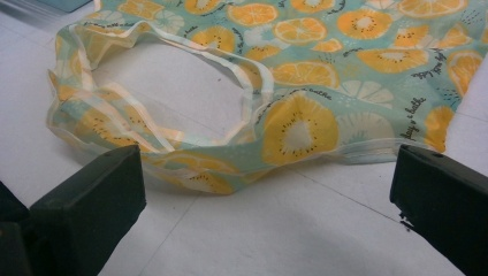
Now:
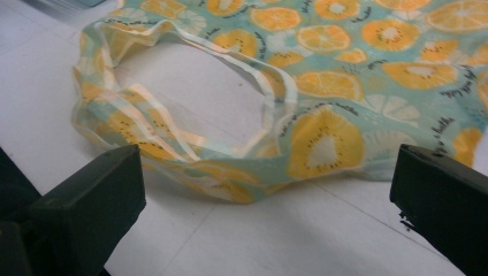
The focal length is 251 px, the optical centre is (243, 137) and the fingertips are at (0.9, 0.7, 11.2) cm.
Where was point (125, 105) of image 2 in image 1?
[99, 103]
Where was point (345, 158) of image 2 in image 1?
[321, 141]
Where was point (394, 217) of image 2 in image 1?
[373, 199]
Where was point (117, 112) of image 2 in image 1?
[92, 109]
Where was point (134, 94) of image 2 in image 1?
[109, 93]
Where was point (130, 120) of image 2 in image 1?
[104, 116]
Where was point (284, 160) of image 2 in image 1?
[258, 145]
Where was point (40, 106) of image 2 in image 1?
[17, 112]
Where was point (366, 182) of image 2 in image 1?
[344, 166]
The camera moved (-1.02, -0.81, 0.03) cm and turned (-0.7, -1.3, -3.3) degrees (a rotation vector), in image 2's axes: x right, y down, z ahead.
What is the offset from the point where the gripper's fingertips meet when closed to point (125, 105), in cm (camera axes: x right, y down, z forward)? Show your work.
Same point in image 1: (99, 103)
Lens distortion: small
Without the rotation = (99, 103) rotated by (0.7, 1.3, 3.3) degrees = (108, 92)
Shift in x = 108 − 125 = -17 px
Pixels from centre = 108 − 243 = -135 px
Depth = (focal length × move right − pixels from centre × move ahead) ÷ shift = (251 × (-1.02) − (-135) × 0.03) ÷ (-17) = (-256.02 − (-4.05)) ÷ (-17) = -251.97 ÷ (-17) = 14.8 cm
Right of the camera = (x − centre x) × depth ÷ focal length = (125 − 243) × 14.8 ÷ 251 = -7.0 cm
Down from the camera = (y − centre y) × depth ÷ focal length = (105 − 137) × 14.8 ÷ 251 = -1.9 cm
From the fingertips = (right, down, depth) − fingertips = (-7.0, -1.9, 14.8) − (0.9, 0.7, 11.2) = (-7.9, -2.6, 3.6) cm
If I closed now, would that point be between the fingertips? no
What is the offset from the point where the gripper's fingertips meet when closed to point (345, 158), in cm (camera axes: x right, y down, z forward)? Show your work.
Same point in image 1: (321, 141)
Lens distortion: small
Without the rotation = (321, 141) rotated by (0.7, 1.3, 3.3) degrees = (327, 143)
Shift in x = 327 − 345 = -18 px
Pixels from centre = 327 − 243 = 84 px
Depth = (focal length × move right − pixels from centre × move ahead) ÷ shift = (251 × (-1.02) − 84 × 0.03) ÷ (-18) = (-256.02 − 2.52) ÷ (-18) = -258.54 ÷ (-18) = 14.4 cm
Right of the camera = (x − centre x) × depth ÷ focal length = (345 − 243) × 14.4 ÷ 251 = 5.9 cm
Down from the camera = (y − centre y) × depth ÷ focal length = (158 − 137) × 14.4 ÷ 251 = 1.2 cm
From the fingertips = (right, down, depth) − fingertips = (5.9, 1.2, 14.4) − (0.9, 0.7, 11.2) = (5.0, 0.5, 3.2) cm
If I closed now, would that point be between the fingertips? no
